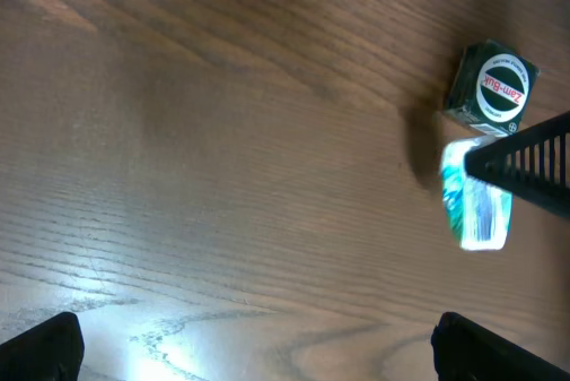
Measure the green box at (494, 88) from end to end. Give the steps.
Physical size ≈ 6.5 cm
Endpoints: (456, 74), (526, 101)
Size in pixels = sqrt((526 - 456)^2 + (101 - 74)^2) = 75 px
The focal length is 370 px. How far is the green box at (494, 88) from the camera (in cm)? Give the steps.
Distance = focal length * physical size / size in pixels = 370 * 6.5 / 75 = 32.1 cm
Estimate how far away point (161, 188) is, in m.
0.27
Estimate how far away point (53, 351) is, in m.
0.09
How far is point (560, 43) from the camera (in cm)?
35.1
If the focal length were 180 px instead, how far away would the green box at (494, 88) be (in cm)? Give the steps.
Distance = focal length * physical size / size in pixels = 180 * 6.5 / 75 = 15.6 cm
